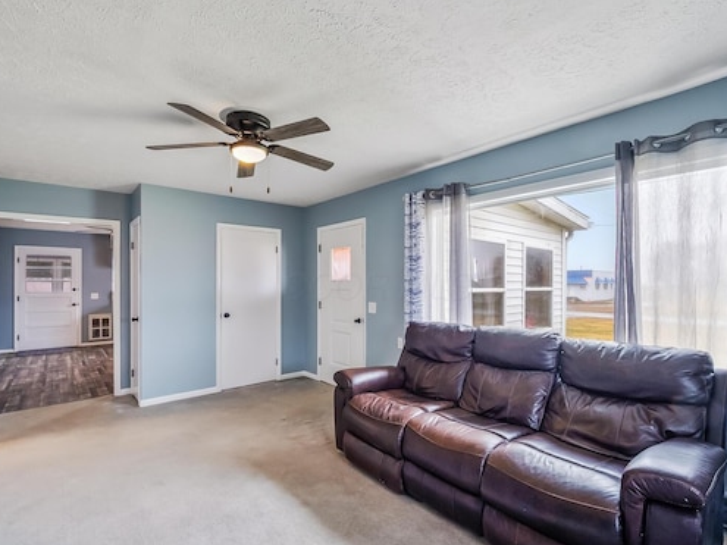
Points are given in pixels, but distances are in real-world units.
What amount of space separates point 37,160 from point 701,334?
5.12 meters

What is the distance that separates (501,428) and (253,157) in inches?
88.5

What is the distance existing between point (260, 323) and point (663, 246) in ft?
14.5

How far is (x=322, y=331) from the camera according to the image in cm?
539

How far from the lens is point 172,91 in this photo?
237cm

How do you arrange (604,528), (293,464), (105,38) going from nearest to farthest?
(604,528) < (105,38) < (293,464)

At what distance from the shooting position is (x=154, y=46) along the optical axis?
6.39ft

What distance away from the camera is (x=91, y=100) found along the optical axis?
98.6 inches

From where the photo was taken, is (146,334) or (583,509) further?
(146,334)

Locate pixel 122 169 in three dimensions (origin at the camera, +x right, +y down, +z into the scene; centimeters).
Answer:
(-227, -97, 395)

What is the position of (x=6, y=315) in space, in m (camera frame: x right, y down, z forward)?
(-6.50, 0.79, 7.63)

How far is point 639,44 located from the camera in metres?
1.91

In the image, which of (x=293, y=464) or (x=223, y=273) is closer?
(x=293, y=464)

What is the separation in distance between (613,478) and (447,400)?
1.29 meters

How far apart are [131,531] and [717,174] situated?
144 inches

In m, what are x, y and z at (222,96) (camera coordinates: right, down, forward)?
(-0.81, -1.02, 2.42)

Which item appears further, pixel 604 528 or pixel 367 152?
pixel 367 152

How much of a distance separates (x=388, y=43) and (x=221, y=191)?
11.3 ft

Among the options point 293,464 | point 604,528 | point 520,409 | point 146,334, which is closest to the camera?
point 604,528

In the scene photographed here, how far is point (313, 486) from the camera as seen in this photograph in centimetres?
260

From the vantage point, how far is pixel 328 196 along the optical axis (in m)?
5.11

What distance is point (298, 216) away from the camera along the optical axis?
5.76m

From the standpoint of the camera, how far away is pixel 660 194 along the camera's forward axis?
2263mm
